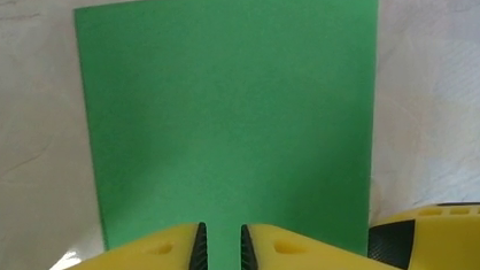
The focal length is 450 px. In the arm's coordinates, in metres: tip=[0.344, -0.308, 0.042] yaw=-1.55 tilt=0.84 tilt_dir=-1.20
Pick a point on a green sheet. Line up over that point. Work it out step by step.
Green sheet: pixel (230, 98)
Spot straight below the gripper: (155, 211)
Offset right in the image ~ 0.023 m
Offset up in the image ~ 0.025 m
Image right, in the arm's axes = (cos(yaw), sin(yaw)) = (cos(-1.55), sin(-1.55)) = (0.021, -1.000)
Image up, in the arm's axes = (-sin(yaw), cos(yaw)) = (1.000, 0.021)
Move = offset right * image right + offset up * image up = 0.023 * (0.021, -1.000) + 0.025 * (1.000, 0.021) = (0.025, -0.022) m
Goal = tip + move = (0.344, -0.308) + (0.025, -0.022) = (0.369, -0.330) m
Length of the move = sqrt(0.025**2 + (-0.022)**2) = 0.033 m
Already lined up (within 0.02 m)? 0.033 >= 0.02, so no
